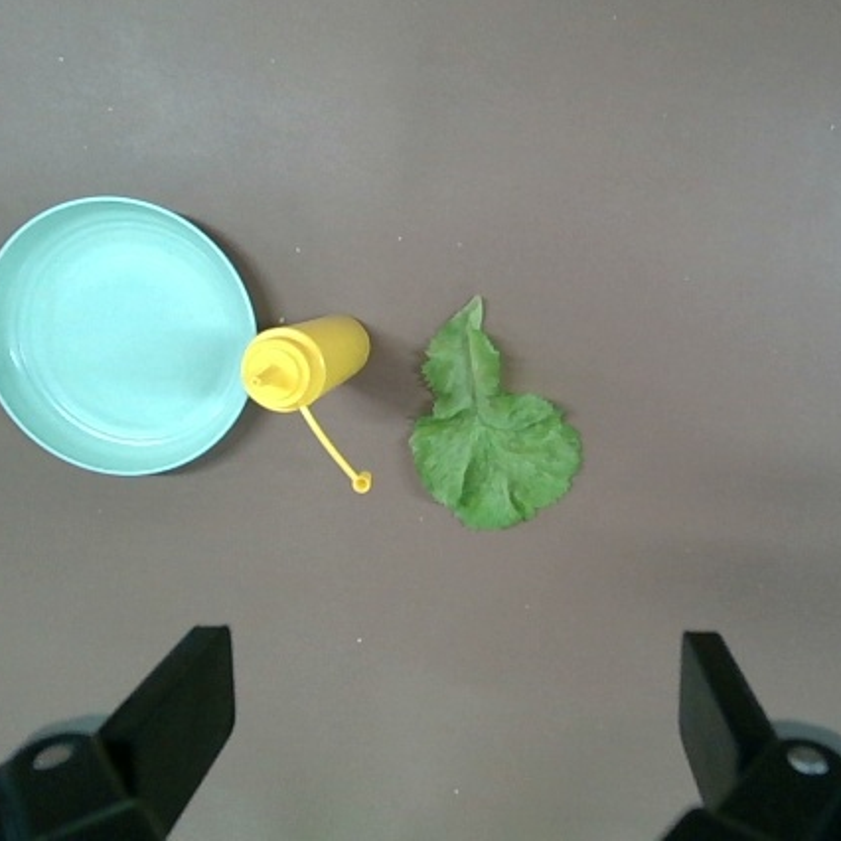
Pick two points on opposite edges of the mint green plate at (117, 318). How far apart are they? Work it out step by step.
Actual span ≈ 19.6 cm
Opposite edges: (93, 469), (136, 202)
Span in pixels = √((136 − 93)² + (469 − 202)²) = 270 px
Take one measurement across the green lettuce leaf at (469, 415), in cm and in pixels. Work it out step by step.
Actual span ≈ 14.1 cm
Opposite edges: (427, 357), (537, 510)
Span in pixels = √((537 − 427)² + (510 − 357)²) = 188 px
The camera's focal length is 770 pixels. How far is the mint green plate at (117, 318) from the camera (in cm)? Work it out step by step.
Depth = focal length × actual span ÷ span in pixels = 770 × 19.6 ÷ 270 = 55.9 cm
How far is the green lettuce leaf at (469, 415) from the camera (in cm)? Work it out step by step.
Depth = focal length × actual span ÷ span in pixels = 770 × 14.1 ÷ 188 = 57.8 cm
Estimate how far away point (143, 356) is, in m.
0.56
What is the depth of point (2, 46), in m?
0.53
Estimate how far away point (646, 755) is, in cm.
60.8
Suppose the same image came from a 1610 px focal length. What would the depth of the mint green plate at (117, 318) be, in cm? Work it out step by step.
Depth = focal length × actual span ÷ span in pixels = 1610 × 19.6 ÷ 270 = 116.9 cm
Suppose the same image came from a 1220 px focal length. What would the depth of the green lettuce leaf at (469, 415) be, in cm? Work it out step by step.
Depth = focal length × actual span ÷ span in pixels = 1220 × 14.1 ÷ 188 = 91.5 cm
